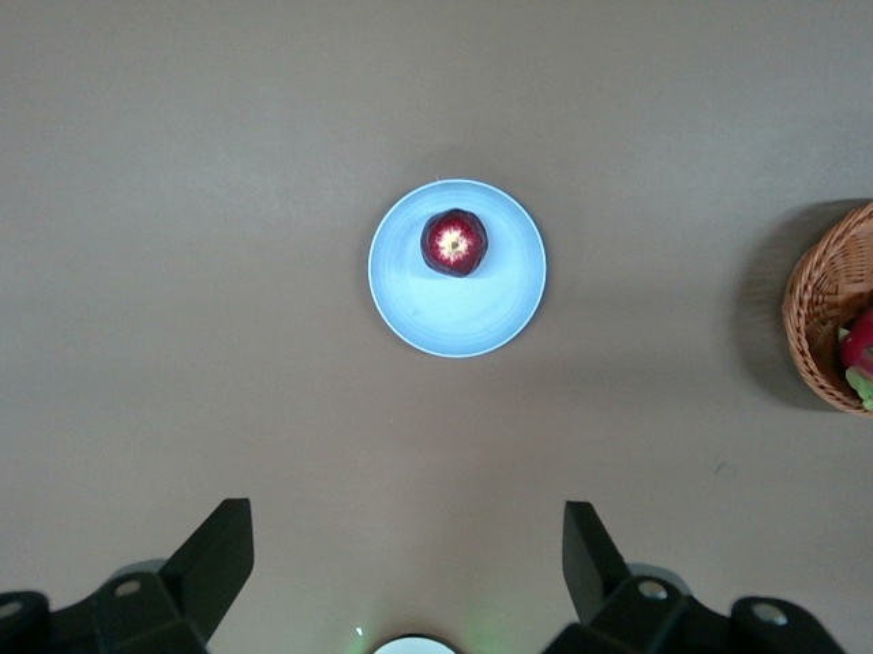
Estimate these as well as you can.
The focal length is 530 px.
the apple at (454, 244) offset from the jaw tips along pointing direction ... 375 mm
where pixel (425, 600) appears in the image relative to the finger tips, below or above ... below
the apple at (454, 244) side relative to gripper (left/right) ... right
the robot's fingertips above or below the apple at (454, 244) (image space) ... below
